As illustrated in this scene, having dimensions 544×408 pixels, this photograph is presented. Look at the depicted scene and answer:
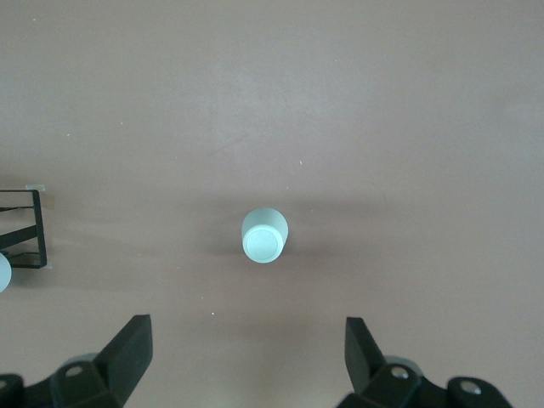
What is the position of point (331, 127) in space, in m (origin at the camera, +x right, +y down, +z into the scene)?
(0.090, -0.121, 0.514)

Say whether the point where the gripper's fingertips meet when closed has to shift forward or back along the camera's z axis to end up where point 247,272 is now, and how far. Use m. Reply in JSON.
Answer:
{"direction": "forward", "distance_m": 0.393}

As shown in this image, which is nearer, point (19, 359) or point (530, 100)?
point (530, 100)

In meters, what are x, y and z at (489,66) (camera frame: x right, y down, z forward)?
(0.328, -0.211, 0.496)

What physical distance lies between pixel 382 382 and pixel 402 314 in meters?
0.522

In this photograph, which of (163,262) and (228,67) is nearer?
(228,67)

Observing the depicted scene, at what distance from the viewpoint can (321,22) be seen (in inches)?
19.15

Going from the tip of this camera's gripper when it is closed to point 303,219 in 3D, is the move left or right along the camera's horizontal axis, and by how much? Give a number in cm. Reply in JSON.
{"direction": "right", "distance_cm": 5.8}

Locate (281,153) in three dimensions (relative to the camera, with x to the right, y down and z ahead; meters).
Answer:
(0.012, -0.082, 0.521)

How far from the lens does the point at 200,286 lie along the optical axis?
1.844 ft

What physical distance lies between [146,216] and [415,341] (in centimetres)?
51.2

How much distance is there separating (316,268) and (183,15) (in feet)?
1.462

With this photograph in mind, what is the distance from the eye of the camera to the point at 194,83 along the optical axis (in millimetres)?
503

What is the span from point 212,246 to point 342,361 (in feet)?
1.021

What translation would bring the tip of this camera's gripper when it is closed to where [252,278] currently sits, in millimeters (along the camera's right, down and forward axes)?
(-25, 64, 395)

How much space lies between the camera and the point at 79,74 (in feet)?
1.646

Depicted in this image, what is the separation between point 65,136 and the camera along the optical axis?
1.701ft

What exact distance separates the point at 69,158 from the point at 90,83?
12.3cm

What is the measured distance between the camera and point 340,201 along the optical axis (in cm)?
53.4

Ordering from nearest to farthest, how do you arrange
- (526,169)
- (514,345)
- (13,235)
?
1. (13,235)
2. (526,169)
3. (514,345)

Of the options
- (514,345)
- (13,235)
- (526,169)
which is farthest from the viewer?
(514,345)

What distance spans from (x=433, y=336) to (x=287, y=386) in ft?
0.901

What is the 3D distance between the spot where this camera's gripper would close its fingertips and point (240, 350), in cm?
46.6

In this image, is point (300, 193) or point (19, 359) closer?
point (300, 193)

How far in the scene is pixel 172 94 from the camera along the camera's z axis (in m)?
0.506

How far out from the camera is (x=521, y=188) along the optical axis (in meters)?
0.528

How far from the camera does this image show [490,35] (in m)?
0.488
